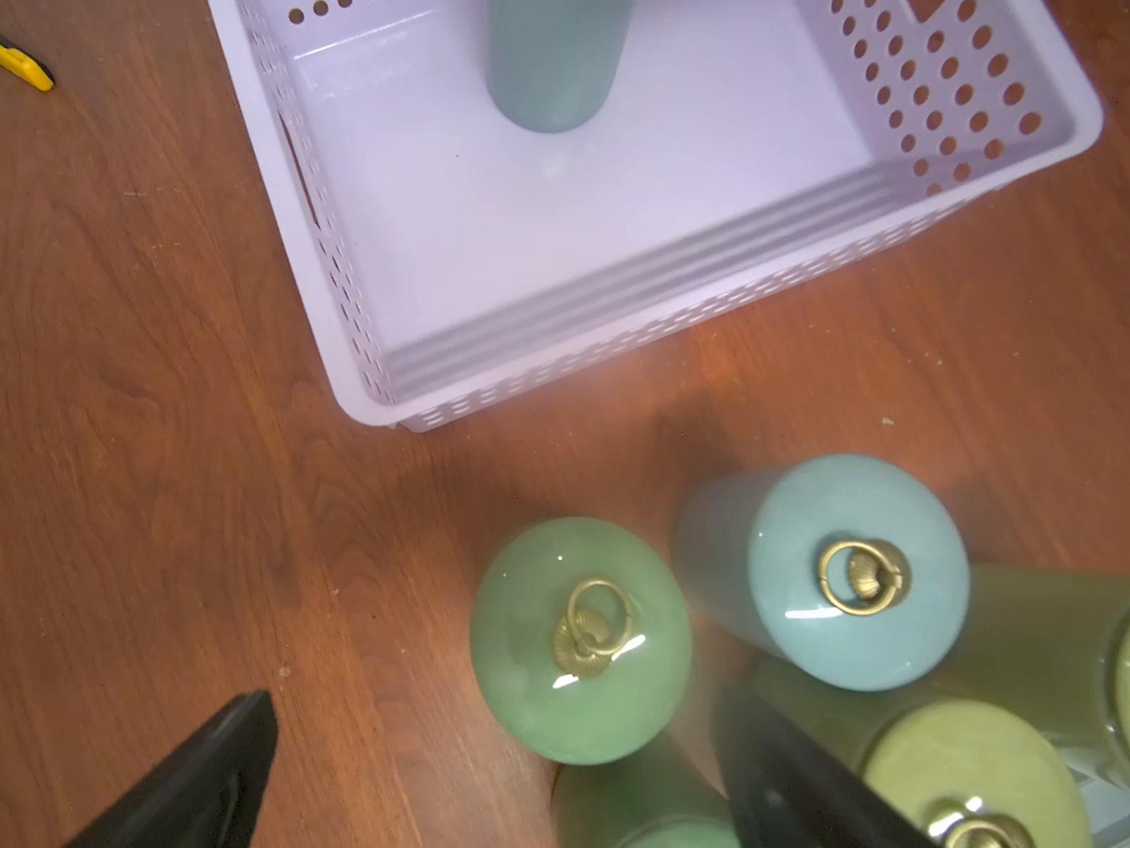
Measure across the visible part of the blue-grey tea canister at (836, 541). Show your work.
Actual span ≈ 7.7 cm
Endpoints: (777, 655), (879, 460)
Apparent span = √((879 − 777)² + (655 − 460)²) = 220 px
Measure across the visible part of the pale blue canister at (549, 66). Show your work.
Actual span ≈ 6.9 cm
Endpoints: (489, 66), (617, 66)
Apparent span = 617 − 489 = 128 px
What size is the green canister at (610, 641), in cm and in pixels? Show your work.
Actual span ≈ 7.8 cm
Endpoints: (471, 641), (691, 641)
Apparent span = 691 − 471 = 220 px
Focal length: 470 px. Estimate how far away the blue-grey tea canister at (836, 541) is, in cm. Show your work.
Distance = focal length × actual span ÷ apparent span = 470 × 7.7 ÷ 220 = 16.4 cm
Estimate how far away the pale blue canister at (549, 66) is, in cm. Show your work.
Distance = focal length × actual span ÷ apparent span = 470 × 6.9 ÷ 128 = 25.3 cm
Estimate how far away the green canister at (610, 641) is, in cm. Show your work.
Distance = focal length × actual span ÷ apparent span = 470 × 7.8 ÷ 220 = 16.7 cm
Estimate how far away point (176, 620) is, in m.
0.25
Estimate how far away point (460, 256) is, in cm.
27.7
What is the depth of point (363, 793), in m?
0.24
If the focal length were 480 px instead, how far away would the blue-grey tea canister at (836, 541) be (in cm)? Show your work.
Distance = focal length × actual span ÷ apparent span = 480 × 7.7 ÷ 220 = 16.8 cm
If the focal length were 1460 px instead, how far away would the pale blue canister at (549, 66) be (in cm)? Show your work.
Distance = focal length × actual span ÷ apparent span = 1460 × 6.9 ÷ 128 = 78.7 cm
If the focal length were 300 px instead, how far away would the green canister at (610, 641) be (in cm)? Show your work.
Distance = focal length × actual span ÷ apparent span = 300 × 7.8 ÷ 220 = 10.6 cm
